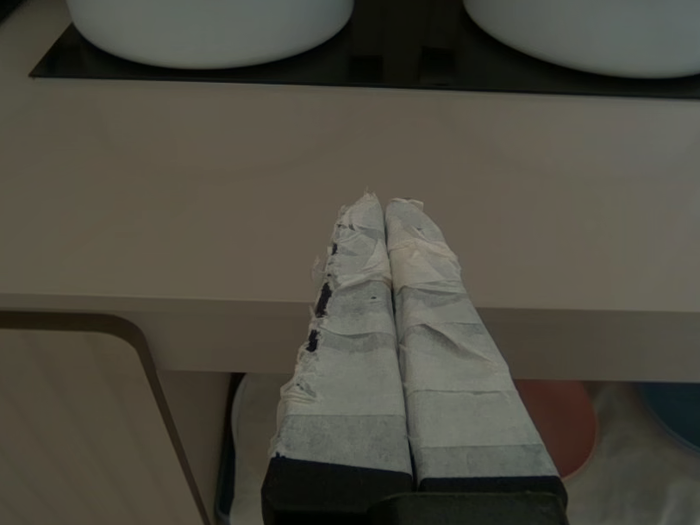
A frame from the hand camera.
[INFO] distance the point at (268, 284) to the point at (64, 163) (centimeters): 22.2
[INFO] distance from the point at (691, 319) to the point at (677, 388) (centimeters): 52.6
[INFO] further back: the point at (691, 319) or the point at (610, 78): point at (610, 78)
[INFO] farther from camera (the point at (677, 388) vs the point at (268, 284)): point at (677, 388)
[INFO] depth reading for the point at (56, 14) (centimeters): 65.2
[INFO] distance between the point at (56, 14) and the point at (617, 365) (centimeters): 70.4
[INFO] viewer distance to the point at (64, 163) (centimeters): 45.6
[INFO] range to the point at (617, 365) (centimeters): 41.6
